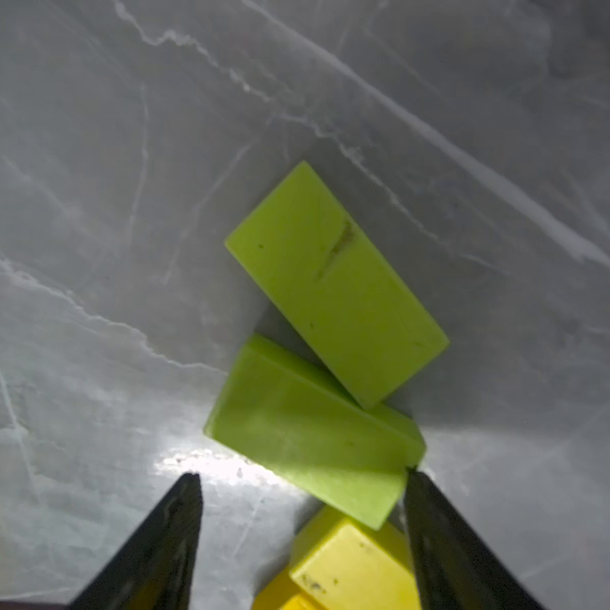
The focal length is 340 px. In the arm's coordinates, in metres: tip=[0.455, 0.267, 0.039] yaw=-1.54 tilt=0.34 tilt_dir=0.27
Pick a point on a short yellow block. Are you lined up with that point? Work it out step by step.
Short yellow block: pixel (282, 585)
Spot straight below the gripper: (291, 477)
Offset right in the picture ~ -0.004 m
Offset up in the picture ~ -0.046 m
Picture right, in the arm's axes = (cos(yaw), sin(yaw)) = (cos(-1.54), sin(-1.54)) = (0.031, -1.000)
Picture up, in the arm's axes = (-sin(yaw), cos(yaw)) = (1.000, 0.031)
Move = offset right * picture right + offset up * picture up = -0.004 * (0.031, -1.000) + (-0.046) * (1.000, 0.031) = (-0.046, 0.003) m
Goal = tip + move = (0.455, 0.267) + (-0.046, 0.003) = (0.409, 0.270) m
Distance to move = sqrt((-0.046)**2 + 0.003**2) = 0.046 m
Lined up (within 0.02 m)? 0.046 >= 0.02, so no
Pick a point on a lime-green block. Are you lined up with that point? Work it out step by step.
Lime-green block: pixel (299, 244)
Spot straight below the gripper: (291, 477)
Offset right in the picture ~ 0.002 m
Offset up in the picture ~ 0.065 m
Picture right, in the arm's axes = (cos(yaw), sin(yaw)) = (cos(-1.54), sin(-1.54)) = (0.031, -1.000)
Picture up, in the arm's axes = (-sin(yaw), cos(yaw)) = (1.000, 0.031)
Move = offset right * picture right + offset up * picture up = 0.002 * (0.031, -1.000) + 0.065 * (1.000, 0.031) = (0.065, 0.000) m
Goal = tip + move = (0.455, 0.267) + (0.065, 0.000) = (0.520, 0.267) m
Distance to move = sqrt(0.065**2 + 0.000**2) = 0.065 m
Lined up (within 0.02 m)? 0.065 >= 0.02, so no
